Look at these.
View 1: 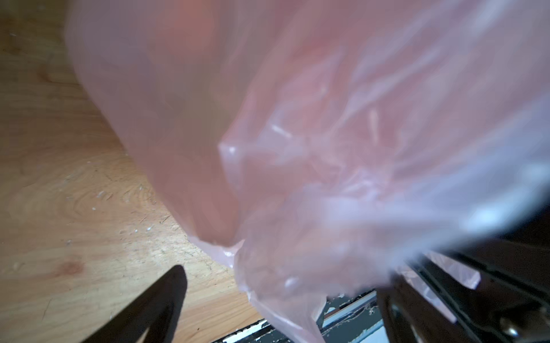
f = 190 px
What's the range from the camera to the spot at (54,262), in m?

0.153 metres

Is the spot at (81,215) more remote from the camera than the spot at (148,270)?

no

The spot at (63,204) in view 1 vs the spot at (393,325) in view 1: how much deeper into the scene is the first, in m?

0.072 metres

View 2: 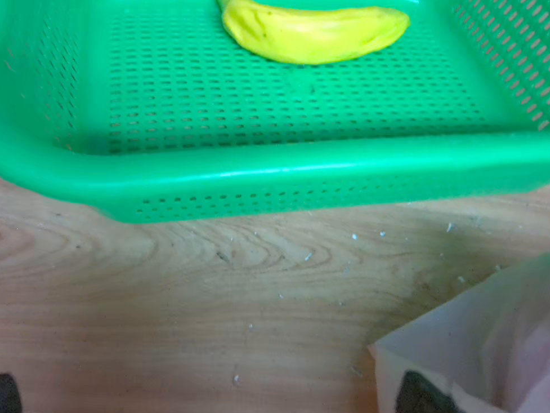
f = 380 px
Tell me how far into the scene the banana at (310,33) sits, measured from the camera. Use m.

0.272 metres

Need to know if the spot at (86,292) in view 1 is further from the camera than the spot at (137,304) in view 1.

yes

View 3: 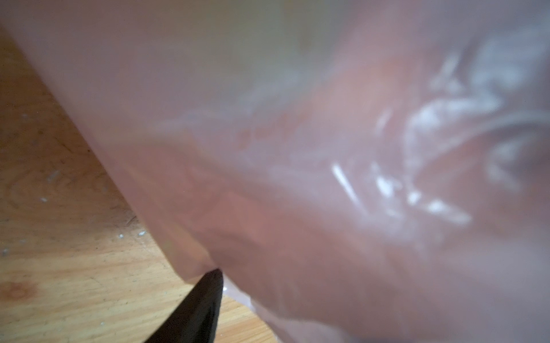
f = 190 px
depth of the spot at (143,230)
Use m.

0.113 metres

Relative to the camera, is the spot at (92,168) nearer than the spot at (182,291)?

yes

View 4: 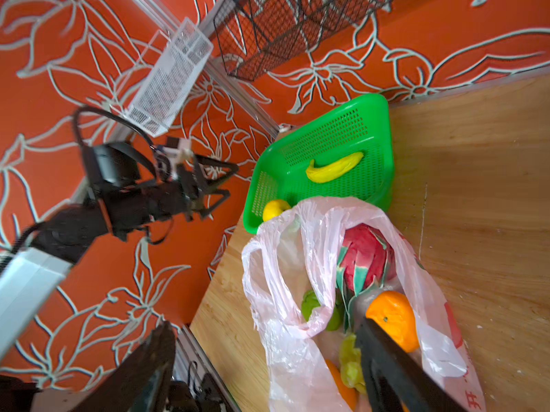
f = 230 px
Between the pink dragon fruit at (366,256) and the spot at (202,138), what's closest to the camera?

the pink dragon fruit at (366,256)

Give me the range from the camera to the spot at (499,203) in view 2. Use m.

0.282 metres

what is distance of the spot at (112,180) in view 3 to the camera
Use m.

0.101 metres

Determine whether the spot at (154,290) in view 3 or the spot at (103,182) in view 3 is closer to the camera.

the spot at (103,182) in view 3

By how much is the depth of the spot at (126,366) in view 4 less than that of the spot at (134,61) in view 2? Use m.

0.190 metres

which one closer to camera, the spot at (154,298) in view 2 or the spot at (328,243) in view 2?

the spot at (154,298) in view 2

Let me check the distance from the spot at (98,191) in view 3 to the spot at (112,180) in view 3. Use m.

0.009 metres

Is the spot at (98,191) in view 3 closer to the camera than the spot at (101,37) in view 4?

yes

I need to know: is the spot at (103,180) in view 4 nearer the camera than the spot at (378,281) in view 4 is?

yes

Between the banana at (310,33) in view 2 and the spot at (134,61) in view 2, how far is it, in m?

0.129 metres

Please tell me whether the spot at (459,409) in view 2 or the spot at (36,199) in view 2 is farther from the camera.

the spot at (36,199) in view 2

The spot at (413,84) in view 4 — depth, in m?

0.522 metres

